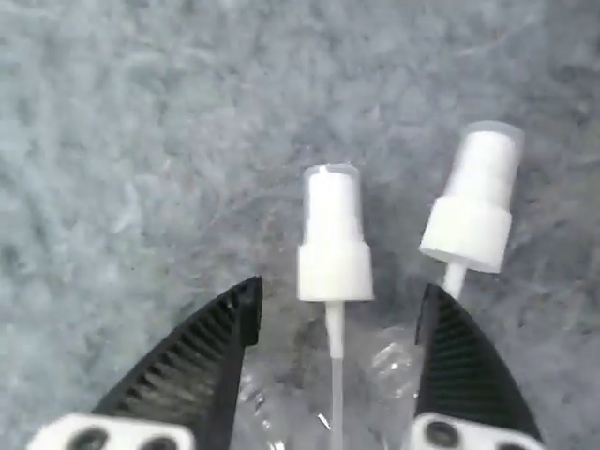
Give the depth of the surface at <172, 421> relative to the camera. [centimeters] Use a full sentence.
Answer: The distance between the lens and the surface at <172, 421> is 8 cm.
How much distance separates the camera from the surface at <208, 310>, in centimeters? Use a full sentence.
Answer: Seen from the camera, the surface at <208, 310> lies at a depth of 11 cm.
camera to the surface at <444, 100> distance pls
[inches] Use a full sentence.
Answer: The surface at <444, 100> appears at a camera distance of 7 in.
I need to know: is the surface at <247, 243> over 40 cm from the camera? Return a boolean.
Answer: False
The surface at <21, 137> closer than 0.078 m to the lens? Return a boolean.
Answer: False
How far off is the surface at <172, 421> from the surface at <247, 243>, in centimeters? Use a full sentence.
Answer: As the crow flies, the surface at <247, 243> to the surface at <172, 421> is 10 cm.
